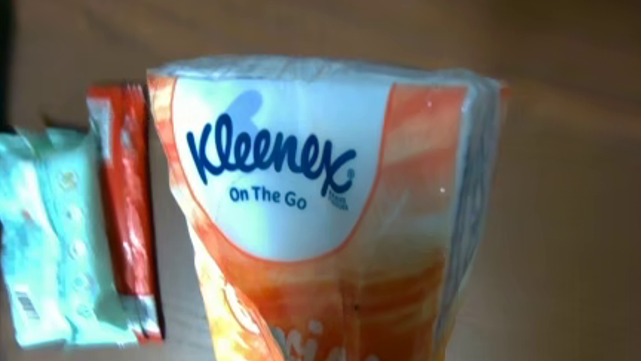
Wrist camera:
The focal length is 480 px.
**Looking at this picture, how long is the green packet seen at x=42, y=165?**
13.0 centimetres

